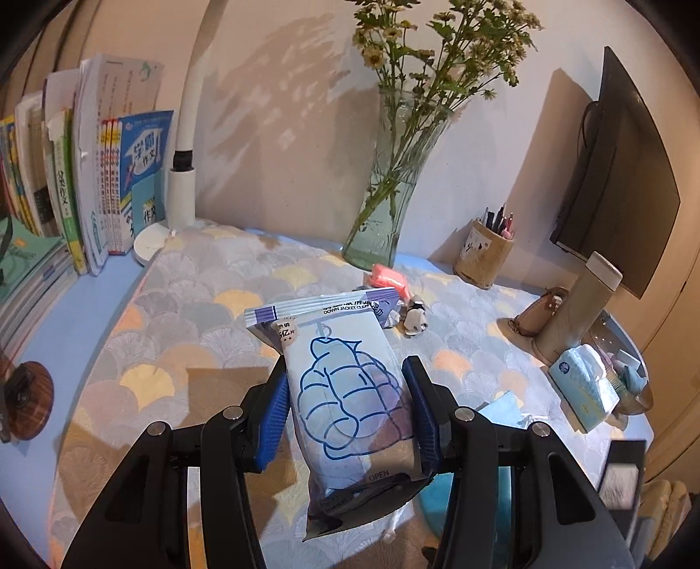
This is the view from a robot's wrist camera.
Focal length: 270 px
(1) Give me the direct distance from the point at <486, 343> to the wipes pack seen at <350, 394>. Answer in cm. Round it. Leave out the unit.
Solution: 33
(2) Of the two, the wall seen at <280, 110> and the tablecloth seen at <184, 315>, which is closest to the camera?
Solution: tablecloth
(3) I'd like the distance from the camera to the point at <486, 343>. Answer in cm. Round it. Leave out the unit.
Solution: 35
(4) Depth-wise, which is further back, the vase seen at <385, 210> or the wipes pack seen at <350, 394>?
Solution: vase
